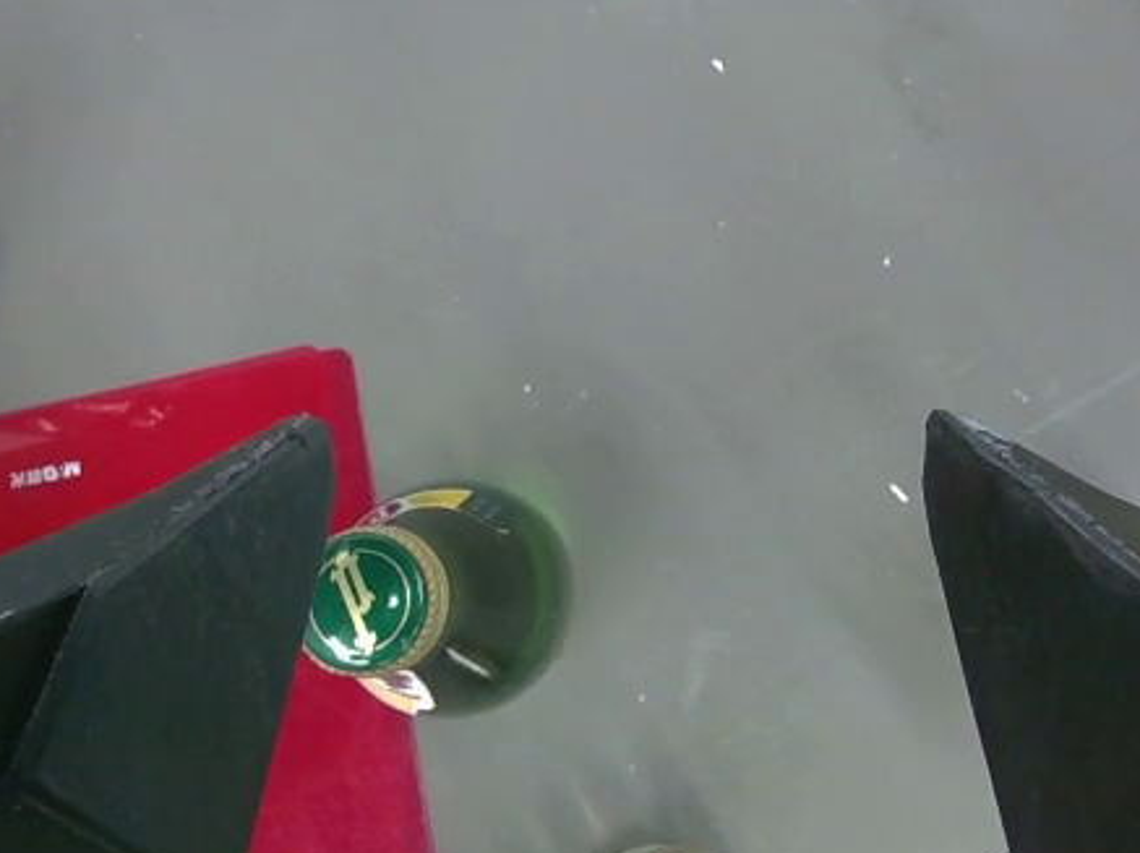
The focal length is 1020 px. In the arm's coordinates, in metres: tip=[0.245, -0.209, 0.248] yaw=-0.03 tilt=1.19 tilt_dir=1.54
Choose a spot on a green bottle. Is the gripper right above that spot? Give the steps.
Green bottle: at (439, 606)
Where the gripper would land: (621, 563)
Offset right in the image ≈ -0.034 m
Offset up in the image ≈ -0.022 m
Image right, in the arm's axes = (cos(yaw), sin(yaw)) = (cos(-0.03), sin(-0.03)) = (1.000, -0.030)
Image up, in the arm's axes = (-sin(yaw), cos(yaw)) = (0.030, 1.000)
Move = offset right × image right + offset up × image up = -0.034 × (1.000, -0.030) + (-0.022) × (0.030, 1.000) = (-0.035, -0.021) m
Goal = tip + move = (0.245, -0.209) + (-0.035, -0.021) = (0.210, -0.230) m
Length of the move = √((-0.035)² + (-0.021)²) = 0.041 m
Lined up (within 0.02 m)? 0.041 ≥ 0.02, so no
